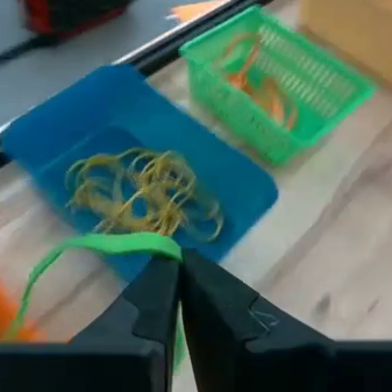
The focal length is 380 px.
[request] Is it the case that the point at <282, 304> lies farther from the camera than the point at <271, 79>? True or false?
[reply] False
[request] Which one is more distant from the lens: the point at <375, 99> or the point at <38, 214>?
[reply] point at <375, 99>
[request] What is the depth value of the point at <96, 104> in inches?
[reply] 13.1
